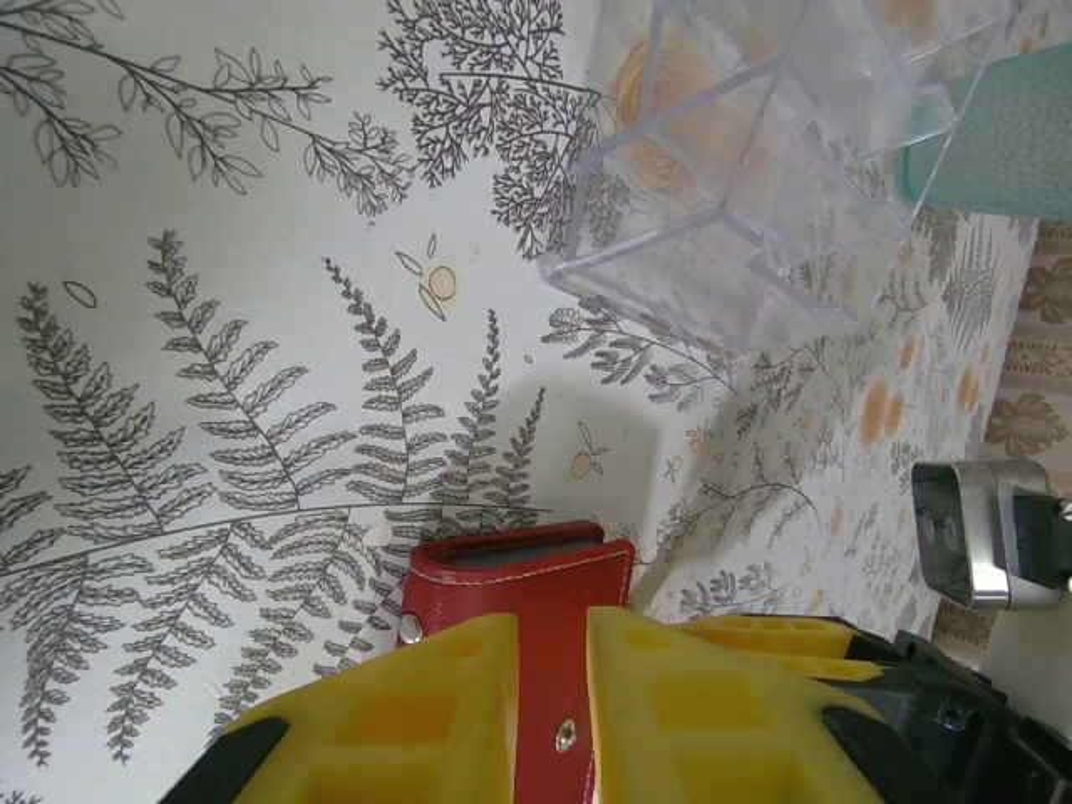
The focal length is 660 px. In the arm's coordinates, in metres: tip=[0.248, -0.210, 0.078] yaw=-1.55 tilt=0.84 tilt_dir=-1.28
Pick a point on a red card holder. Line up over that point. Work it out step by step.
Red card holder: pixel (541, 577)
Spot straight below the gripper: (328, 518)
Error right in the image ≈ 0.045 m
Error up in the image ≈ -0.026 m
Image right, in the arm's axes = (cos(yaw), sin(yaw)) = (cos(-1.55), sin(-1.55)) = (0.021, -1.000)
Image up, in the arm's axes = (-sin(yaw), cos(yaw)) = (1.000, 0.021)
Move = error right · image right + error up · image up = 0.045 · (0.021, -1.000) + (-0.026) · (1.000, 0.021) = (-0.025, -0.046) m
Goal = tip + move = (0.248, -0.210) + (-0.025, -0.046) = (0.223, -0.256) m
Length of the move = √((-0.025)² + (-0.046)²) = 0.052 m
Lined up before the move (within 0.02 m)? 0.052 ≥ 0.02, so no
